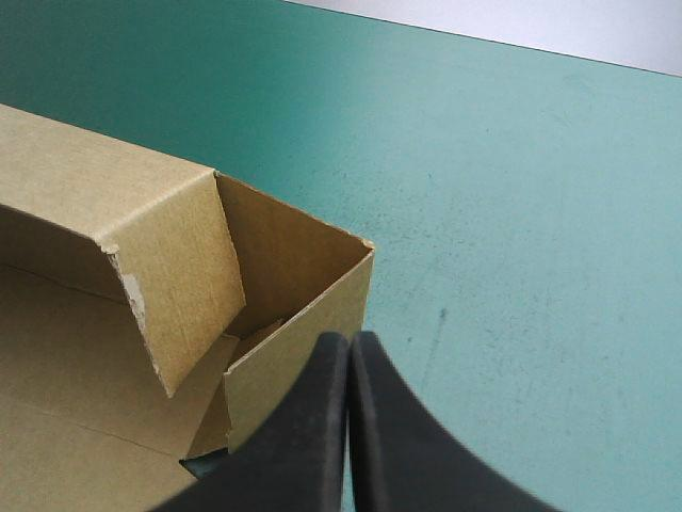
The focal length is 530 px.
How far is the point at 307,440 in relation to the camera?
0.251 ft

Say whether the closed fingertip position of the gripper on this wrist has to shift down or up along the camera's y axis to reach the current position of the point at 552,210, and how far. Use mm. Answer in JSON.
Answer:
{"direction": "up", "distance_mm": 52}

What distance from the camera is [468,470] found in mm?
69

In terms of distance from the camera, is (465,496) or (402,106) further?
(402,106)

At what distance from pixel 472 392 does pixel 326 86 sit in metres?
0.354

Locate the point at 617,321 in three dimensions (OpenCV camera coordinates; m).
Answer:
(0.233, 0.076, 0.446)

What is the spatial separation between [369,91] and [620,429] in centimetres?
39.7

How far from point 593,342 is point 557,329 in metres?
0.029

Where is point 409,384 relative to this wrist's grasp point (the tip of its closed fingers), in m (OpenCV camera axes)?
(0.054, 0.089, 0.294)

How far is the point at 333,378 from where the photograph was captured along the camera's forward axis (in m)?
0.096

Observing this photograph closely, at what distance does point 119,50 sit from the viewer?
611mm

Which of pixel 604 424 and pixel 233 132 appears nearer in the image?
pixel 604 424

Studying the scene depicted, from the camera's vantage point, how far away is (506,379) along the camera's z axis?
0.419 meters

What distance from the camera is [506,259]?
475mm

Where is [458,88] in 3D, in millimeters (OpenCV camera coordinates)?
(132, -159, 586)

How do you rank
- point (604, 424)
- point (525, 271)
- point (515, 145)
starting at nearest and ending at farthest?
point (604, 424)
point (525, 271)
point (515, 145)

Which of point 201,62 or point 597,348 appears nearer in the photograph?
point 597,348

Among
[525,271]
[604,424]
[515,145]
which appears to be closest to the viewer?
[604,424]

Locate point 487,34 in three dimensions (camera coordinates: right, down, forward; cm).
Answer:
(17.6, -23.4, 63.1)

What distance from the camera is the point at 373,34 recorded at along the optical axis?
630 millimetres

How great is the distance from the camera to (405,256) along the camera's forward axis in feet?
1.560

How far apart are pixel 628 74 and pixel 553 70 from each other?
3.30 inches

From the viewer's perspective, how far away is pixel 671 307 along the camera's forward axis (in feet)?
1.491

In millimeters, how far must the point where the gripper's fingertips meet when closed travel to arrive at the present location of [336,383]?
29

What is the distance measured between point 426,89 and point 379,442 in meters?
0.550

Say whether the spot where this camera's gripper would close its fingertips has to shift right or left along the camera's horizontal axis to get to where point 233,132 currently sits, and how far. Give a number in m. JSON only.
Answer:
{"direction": "left", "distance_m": 0.112}
